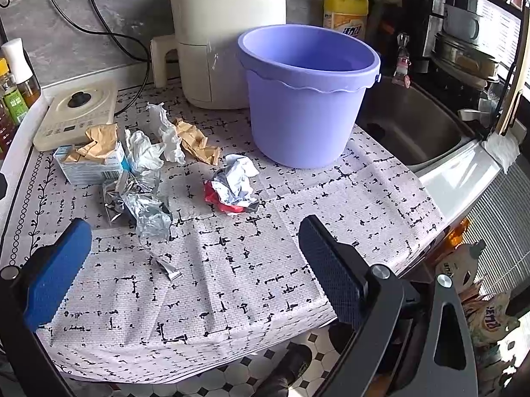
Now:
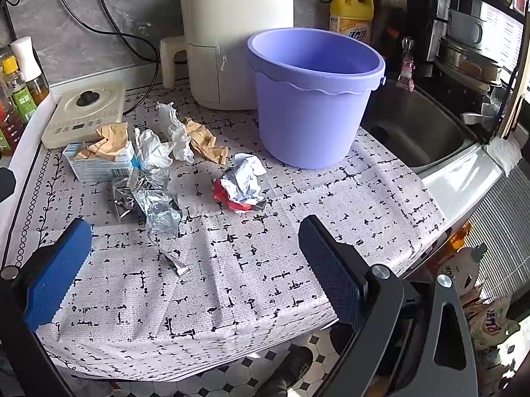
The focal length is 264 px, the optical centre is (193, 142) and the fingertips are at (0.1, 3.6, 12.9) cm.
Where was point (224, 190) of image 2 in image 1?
[215, 193]
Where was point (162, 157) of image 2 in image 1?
[152, 158]
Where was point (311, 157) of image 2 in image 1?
[305, 157]
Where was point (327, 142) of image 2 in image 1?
[321, 141]
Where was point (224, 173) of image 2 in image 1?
[216, 174]
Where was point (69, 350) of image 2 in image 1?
[62, 355]
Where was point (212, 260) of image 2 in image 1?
[203, 264]
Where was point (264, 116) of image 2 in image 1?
[256, 115]
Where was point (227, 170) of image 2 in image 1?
[219, 171]
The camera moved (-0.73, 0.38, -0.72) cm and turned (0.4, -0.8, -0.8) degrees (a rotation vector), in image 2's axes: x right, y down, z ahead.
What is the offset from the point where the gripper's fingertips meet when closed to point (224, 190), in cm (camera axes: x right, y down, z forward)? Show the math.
Same point in image 1: (215, 193)
Lens distortion: small
Without the rotation = (215, 193) rotated by (-0.4, 0.8, 0.8) degrees = (218, 195)
Disparity in x = 218 − 224 = -6 px, too small to triangulate
Depth ≈ 29.6 cm
Right of the camera = (x − centre x) × depth / focal length = (224 − 193) × 29.6 / 264 = 3.5 cm
Down from the camera = (y − centre y) × depth / focal length = (190 − 142) × 29.6 / 264 = 5.4 cm
Offset = (right, down, depth) − fingertips = (3.5, 5.4, 29.6) − (0.1, 3.6, 12.9) = (3.4, 1.8, 16.7) cm
Between the fingers? no
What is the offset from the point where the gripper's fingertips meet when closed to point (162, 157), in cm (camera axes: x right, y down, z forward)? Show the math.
Same point in image 1: (152, 158)
Lens distortion: small
Without the rotation = (152, 158) rotated by (-0.4, 0.8, 0.8) degrees = (156, 159)
Disparity in x = 156 − 162 = -6 px, too small to triangulate
Depth ≈ 38.7 cm
Right of the camera ≈ -4.7 cm
Down from the camera ≈ 2.1 cm
Offset = (right, down, depth) − fingertips = (-4.7, 2.1, 38.7) − (0.1, 3.6, 12.9) = (-4.8, -1.5, 25.8) cm
Between the fingers? no
